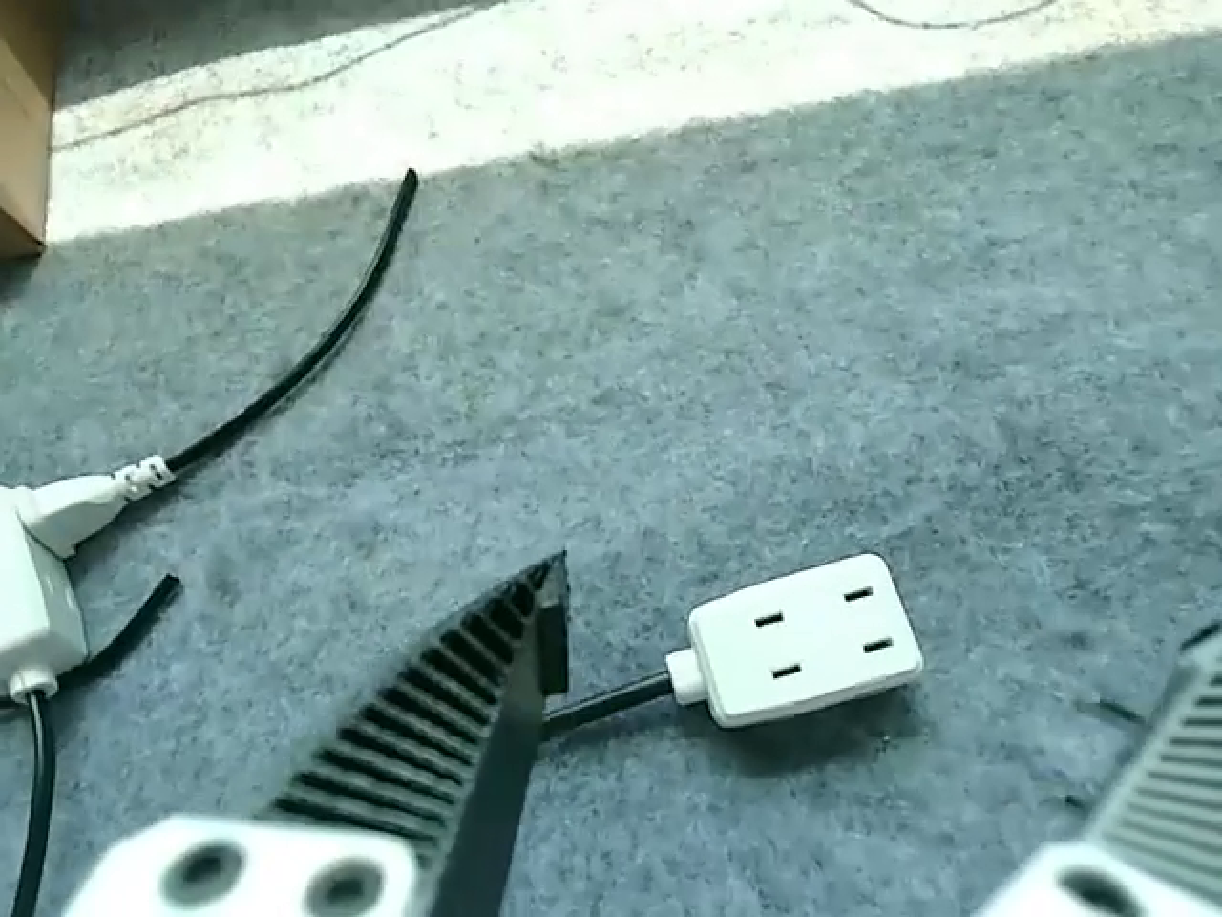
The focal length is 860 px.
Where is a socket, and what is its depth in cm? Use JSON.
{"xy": [804, 642], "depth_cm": 20.1}
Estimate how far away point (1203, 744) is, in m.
0.09
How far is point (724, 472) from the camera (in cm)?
23.7
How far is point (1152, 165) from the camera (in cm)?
26.0
